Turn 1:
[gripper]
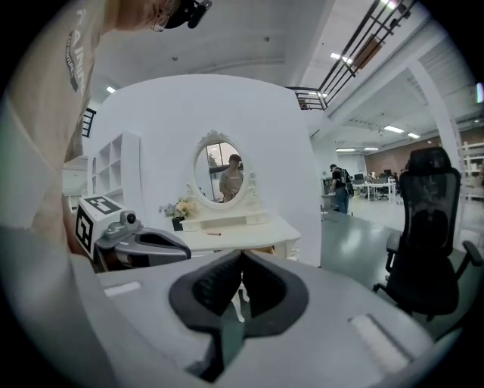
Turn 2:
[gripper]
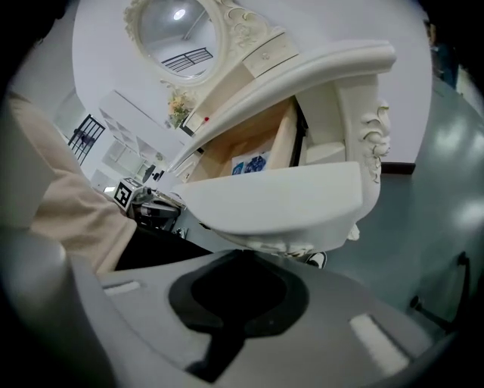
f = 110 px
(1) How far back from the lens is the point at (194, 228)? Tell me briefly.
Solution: The point at (194, 228) sits 154.8 cm from the camera.
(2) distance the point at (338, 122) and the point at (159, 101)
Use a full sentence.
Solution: In the real scene, the point at (338, 122) and the point at (159, 101) are separated by 122.2 cm, point to point.
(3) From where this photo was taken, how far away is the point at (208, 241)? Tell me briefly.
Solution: The scene depth at the point at (208, 241) is 124.0 cm.
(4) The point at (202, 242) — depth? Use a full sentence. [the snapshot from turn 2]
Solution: The point at (202, 242) appears at a camera distance of 128.6 cm.
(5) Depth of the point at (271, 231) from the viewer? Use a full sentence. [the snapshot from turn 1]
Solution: Along the camera's viewing axis, the point at (271, 231) is 71.5 cm out.
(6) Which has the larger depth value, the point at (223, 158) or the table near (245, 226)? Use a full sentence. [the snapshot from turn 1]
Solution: Of the point at (223, 158) and the table near (245, 226), the one sitting further away is the point at (223, 158).
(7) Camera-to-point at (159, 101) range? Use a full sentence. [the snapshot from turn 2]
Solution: Measured from the camera, the point at (159, 101) is 68.1 cm away.
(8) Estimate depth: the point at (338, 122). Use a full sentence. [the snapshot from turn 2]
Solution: The range from the camera to the point at (338, 122) is 12.6 cm.
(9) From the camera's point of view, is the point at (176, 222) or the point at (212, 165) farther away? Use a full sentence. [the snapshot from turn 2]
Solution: Measured from the camera, the farther of the point at (212, 165) and the point at (176, 222) is the point at (176, 222).
